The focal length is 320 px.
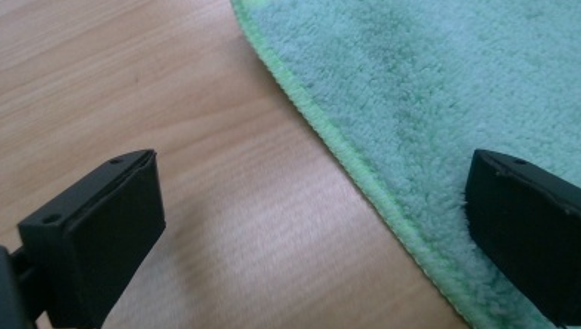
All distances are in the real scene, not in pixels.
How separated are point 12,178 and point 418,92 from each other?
0.480ft

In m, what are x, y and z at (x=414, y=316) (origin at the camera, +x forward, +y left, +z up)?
(0.089, -0.035, -0.042)

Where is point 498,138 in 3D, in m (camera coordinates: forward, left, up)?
(0.096, -0.063, 0.008)

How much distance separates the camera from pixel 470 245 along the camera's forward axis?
0.277ft

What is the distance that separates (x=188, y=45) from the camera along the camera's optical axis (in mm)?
137

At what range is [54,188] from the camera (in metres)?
0.11

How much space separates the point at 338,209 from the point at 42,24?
16.0 centimetres

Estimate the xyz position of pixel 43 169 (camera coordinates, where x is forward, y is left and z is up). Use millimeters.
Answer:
(118, 91, -2)

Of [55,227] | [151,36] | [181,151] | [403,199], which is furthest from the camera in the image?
[151,36]

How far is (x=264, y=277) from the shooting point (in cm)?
9.6

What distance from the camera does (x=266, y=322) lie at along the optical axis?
91 mm

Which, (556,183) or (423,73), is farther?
(423,73)

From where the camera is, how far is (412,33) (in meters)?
0.11

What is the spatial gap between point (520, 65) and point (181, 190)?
0.12 m

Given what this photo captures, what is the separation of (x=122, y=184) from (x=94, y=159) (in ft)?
0.19

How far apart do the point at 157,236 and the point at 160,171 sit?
32mm

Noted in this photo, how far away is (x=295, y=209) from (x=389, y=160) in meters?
0.03

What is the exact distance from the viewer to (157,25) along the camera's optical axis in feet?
0.47

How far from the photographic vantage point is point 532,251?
6.8cm

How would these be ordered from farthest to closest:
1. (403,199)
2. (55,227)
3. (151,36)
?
(151,36), (403,199), (55,227)

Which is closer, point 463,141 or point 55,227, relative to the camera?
point 55,227

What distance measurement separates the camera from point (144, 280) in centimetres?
9.9

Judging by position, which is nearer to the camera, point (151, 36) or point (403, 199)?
point (403, 199)
